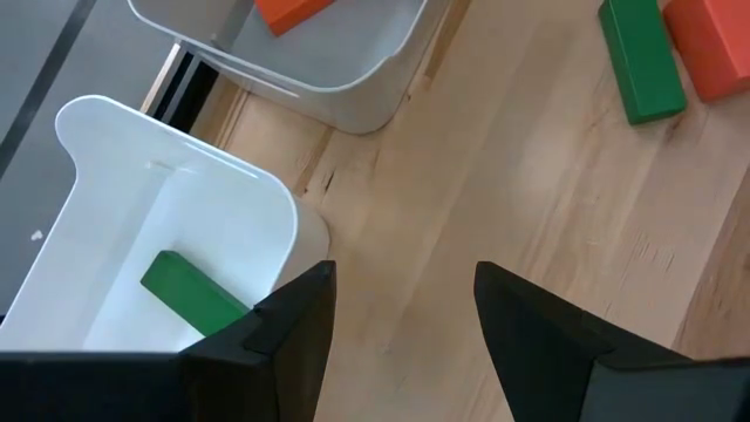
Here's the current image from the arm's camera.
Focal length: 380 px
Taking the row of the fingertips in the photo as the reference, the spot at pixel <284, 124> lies above it.
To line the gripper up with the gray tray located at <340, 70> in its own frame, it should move 3 cm left and 6 cm up.
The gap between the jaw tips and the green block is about 17 cm.
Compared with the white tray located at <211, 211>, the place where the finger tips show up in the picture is lower.
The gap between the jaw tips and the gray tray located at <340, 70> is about 18 cm.
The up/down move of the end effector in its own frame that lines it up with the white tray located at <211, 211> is 3 cm down.
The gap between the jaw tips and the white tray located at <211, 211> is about 18 cm.
